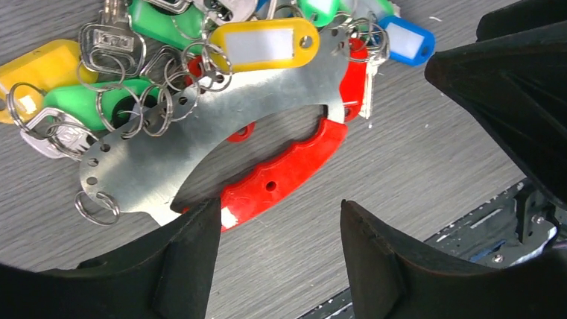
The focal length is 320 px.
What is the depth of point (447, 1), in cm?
19.8
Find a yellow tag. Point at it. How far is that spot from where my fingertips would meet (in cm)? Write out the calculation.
Where the fingertips would meet: pixel (279, 205), depth ≈ 14.9 cm
Yellow tag: pixel (273, 43), depth ≈ 14.0 cm
Forward = object depth - fingertip depth = 14.0 - 14.9 = -0.9 cm
Right of the fingertips ≈ -0.3 cm
Down from the fingertips ≈ -7.2 cm
Distance = sqrt(forward^2 + right^2 + down^2) = sqrt((-0.9)^2 + (-0.3)^2 + (-7.2)^2) = 7.3 cm
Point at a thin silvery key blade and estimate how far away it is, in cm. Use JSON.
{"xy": [108, 39], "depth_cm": 13.9}
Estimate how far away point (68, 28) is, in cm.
13.3
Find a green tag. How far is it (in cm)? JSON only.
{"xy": [152, 23], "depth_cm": 13.9}
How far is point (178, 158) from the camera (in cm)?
16.0
